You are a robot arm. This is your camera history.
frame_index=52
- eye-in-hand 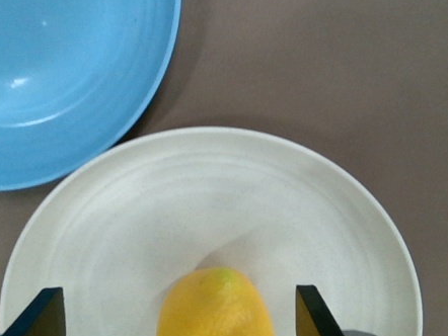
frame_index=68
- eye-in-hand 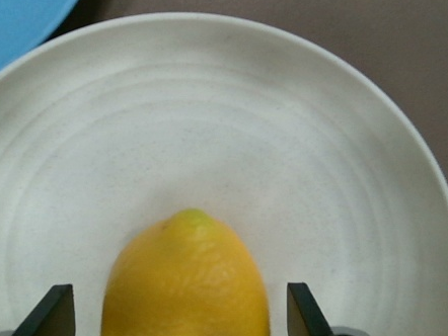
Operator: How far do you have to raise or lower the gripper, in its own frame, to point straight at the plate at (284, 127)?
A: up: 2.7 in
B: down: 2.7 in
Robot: A
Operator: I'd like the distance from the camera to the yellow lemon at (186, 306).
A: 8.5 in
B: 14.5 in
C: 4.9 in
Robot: C
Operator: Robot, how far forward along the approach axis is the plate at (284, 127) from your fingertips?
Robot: 0.2 in
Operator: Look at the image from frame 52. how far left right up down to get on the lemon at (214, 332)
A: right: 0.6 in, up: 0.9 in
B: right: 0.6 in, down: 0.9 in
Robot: B
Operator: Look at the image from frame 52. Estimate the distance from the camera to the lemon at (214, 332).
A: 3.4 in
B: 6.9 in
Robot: B
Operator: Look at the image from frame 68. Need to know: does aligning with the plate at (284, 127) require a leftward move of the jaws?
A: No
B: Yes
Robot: A
